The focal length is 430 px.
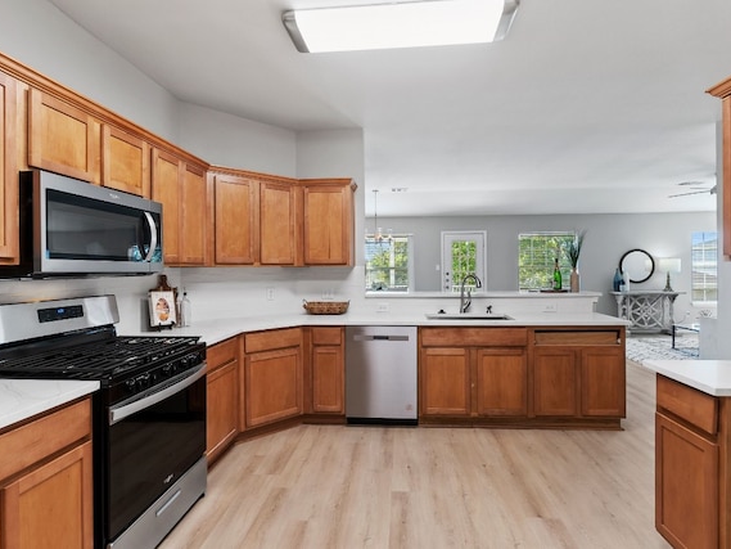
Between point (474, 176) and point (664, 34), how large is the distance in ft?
12.9

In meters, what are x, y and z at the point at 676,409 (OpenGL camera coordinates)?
(1.28, -0.56, -1.71)

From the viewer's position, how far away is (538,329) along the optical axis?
3338 mm

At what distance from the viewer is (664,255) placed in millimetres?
8671

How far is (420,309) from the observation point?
4.04 m

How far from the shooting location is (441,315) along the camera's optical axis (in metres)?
3.90

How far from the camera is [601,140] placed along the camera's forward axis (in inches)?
175

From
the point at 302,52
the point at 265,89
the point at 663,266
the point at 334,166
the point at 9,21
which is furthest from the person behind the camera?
the point at 663,266

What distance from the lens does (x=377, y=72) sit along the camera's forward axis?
2.94m

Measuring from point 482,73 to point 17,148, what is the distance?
8.70 ft

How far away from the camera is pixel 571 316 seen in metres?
3.64

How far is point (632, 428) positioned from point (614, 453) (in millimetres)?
576

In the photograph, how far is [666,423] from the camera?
178 centimetres

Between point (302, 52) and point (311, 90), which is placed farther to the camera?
point (311, 90)

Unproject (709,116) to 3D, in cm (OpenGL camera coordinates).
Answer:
(309, 142, -372)

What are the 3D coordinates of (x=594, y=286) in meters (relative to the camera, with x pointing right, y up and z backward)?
(4.79, -0.24, -8.74)

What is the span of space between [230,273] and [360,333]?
1.28m

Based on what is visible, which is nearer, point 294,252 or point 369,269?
point 294,252

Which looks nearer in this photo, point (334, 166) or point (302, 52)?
point (302, 52)

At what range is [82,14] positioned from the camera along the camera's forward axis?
2384 mm

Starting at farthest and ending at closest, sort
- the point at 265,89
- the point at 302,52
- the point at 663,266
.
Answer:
the point at 663,266, the point at 265,89, the point at 302,52

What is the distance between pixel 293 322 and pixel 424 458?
1.42 m

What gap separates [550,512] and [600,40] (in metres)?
2.69
